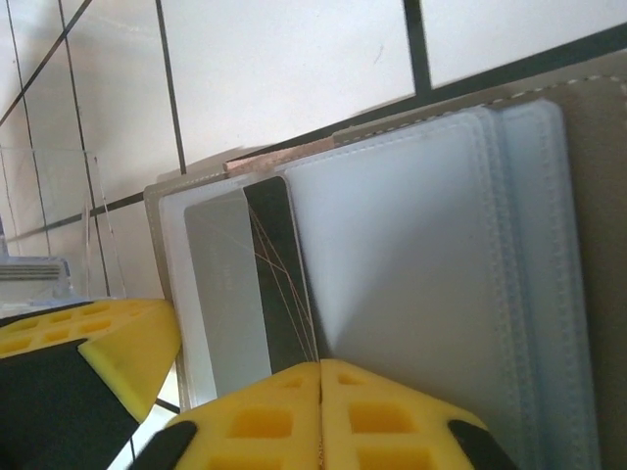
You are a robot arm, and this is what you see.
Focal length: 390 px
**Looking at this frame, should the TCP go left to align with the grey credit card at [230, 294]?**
Yes.

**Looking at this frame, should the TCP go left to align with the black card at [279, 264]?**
Yes.

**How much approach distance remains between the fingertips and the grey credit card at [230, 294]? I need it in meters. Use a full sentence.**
In the gripper's forward direction, the gap from the tips to the grey credit card at [230, 294] measures 0.031 meters.

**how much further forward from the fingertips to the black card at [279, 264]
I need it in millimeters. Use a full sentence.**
Projected onto the approach axis, the distance from the fingertips to the black card at [279, 264] comes to 20 millimeters.

